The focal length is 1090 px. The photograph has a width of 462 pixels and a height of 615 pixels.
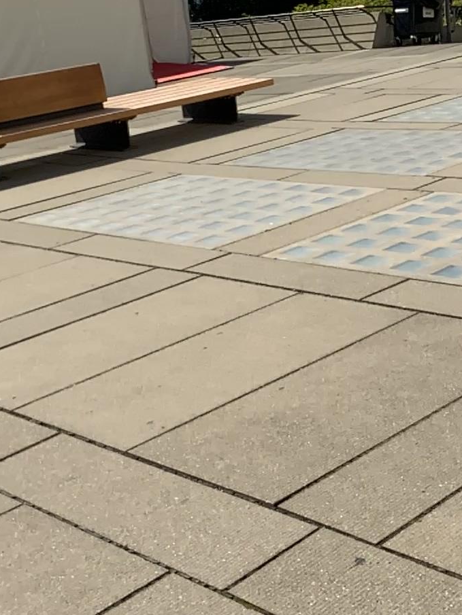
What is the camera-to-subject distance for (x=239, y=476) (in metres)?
3.48

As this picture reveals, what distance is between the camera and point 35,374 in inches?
187

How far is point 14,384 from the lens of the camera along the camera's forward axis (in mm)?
4652

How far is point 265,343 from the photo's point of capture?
472cm

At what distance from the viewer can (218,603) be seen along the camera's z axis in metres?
2.81

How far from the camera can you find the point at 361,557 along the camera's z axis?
2923 millimetres

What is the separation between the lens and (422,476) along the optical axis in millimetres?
3321

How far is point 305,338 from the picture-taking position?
15.5ft
